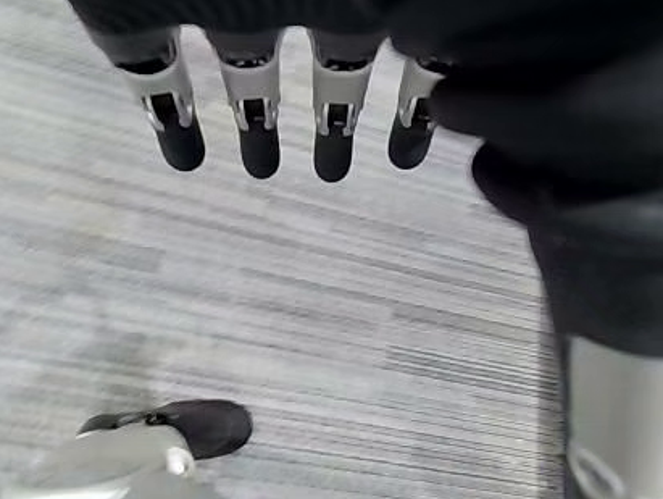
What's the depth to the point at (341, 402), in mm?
636 mm.
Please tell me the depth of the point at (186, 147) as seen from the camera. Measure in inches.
6.7 in.
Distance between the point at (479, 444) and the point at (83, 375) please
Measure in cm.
51.4 cm.
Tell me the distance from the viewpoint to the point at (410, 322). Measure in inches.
27.4 in.
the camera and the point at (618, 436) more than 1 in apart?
Yes.
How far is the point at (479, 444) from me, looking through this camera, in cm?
67.7 cm.
